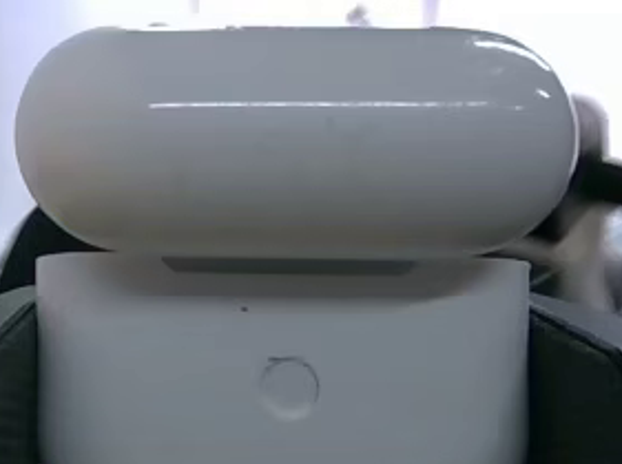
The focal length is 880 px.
Can you tell how far point [206, 122] is from the camera?
approx. 7.6 cm
I want to know how far point [388, 38] is from point [545, 140].
approx. 1.7 cm
camera to point [388, 38] distance pls
approx. 8.1 cm
